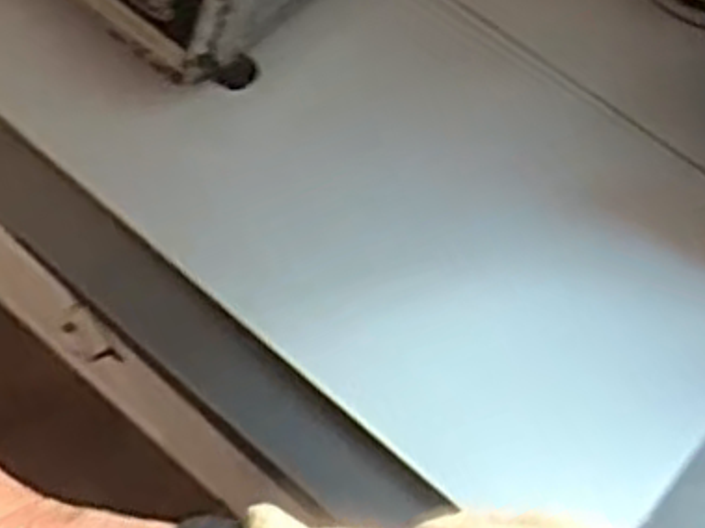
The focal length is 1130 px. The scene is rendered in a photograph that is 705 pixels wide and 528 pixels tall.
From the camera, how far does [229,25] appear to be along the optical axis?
0.69 meters

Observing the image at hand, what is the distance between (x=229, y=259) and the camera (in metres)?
0.84

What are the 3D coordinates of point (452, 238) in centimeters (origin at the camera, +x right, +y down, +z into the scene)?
(7.3, -1.9, 81.3)

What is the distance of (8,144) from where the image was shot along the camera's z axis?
0.74 meters

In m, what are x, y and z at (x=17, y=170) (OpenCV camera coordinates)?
(-0.207, -0.061, 0.740)

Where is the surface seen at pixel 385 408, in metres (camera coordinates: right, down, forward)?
(0.027, 0.104, 0.847)

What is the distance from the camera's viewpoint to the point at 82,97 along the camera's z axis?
80.4 cm

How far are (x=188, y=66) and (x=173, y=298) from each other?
14.0cm

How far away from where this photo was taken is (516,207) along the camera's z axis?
78.6 centimetres

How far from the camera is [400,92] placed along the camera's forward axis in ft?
2.57

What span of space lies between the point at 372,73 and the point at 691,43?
8.71 inches

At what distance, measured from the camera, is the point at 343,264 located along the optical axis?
2.747 feet

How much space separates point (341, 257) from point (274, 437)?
0.21m

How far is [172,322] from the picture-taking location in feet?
2.24

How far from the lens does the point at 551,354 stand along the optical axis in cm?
81.3
